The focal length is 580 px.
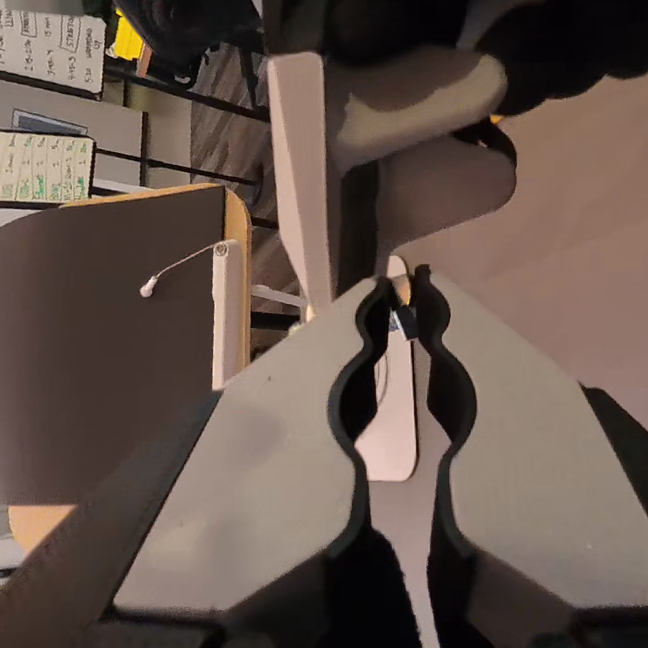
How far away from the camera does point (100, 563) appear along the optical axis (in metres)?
0.072

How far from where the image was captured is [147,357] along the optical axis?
554 millimetres

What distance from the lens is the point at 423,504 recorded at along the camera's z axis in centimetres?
52.1

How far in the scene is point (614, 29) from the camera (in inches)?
6.10

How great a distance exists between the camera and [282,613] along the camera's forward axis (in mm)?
66

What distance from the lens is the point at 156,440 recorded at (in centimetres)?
8.9

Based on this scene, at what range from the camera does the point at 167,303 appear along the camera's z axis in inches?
21.87

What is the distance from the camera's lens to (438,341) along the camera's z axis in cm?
10.4
